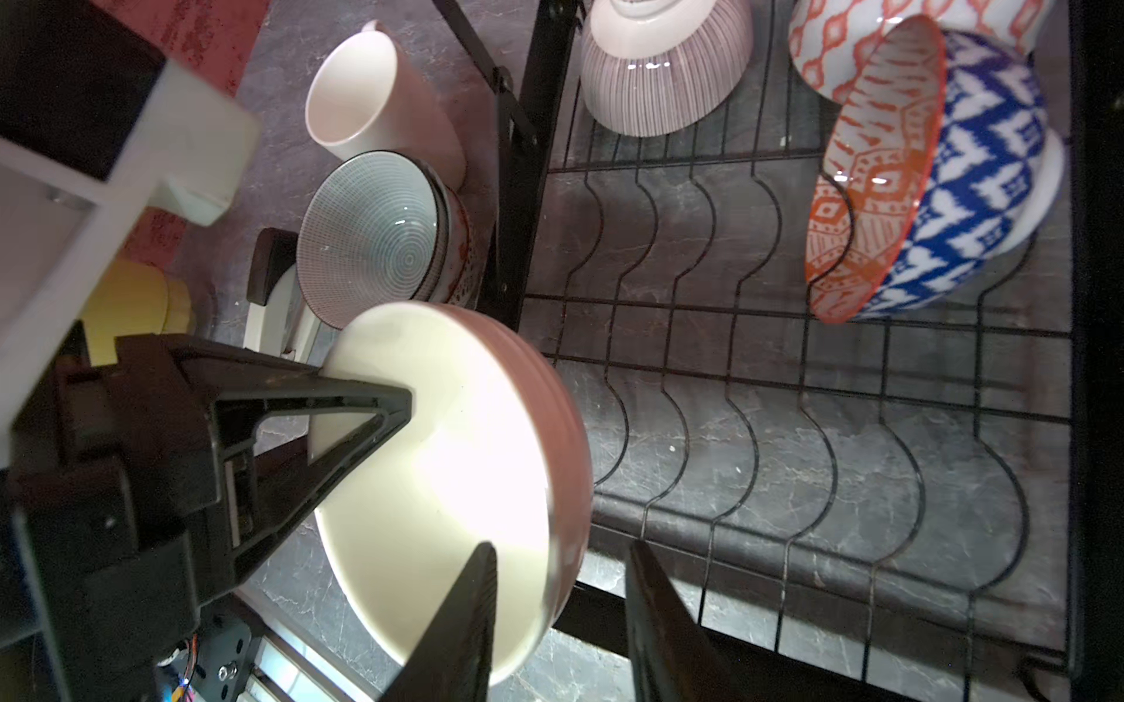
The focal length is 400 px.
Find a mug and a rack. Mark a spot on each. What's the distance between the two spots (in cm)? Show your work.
Mug: at (357, 76), depth ~ 29.5 cm
Rack: at (954, 388), depth ~ 20.2 cm
Gap in the image plane ~ 41.0 cm
Depth gap = 29.5 - 20.2 = 9.3 cm
Total distance = sqrt(gap in the image plane**2 + depth gap**2) = sqrt(41.0**2 + 9.3**2) = 42.0 cm
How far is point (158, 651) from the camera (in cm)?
9.0
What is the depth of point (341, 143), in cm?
26.0
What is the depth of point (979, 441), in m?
0.195
